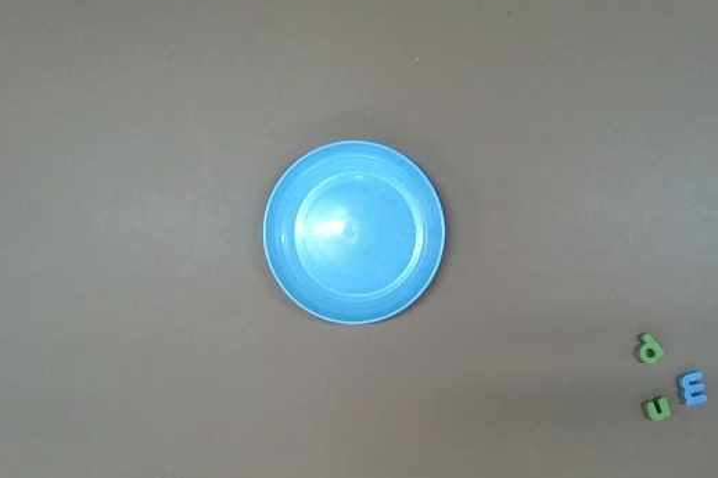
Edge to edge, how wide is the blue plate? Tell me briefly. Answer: Approximately 19.9 cm.
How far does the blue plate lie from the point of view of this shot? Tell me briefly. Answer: 60.5 cm or so.
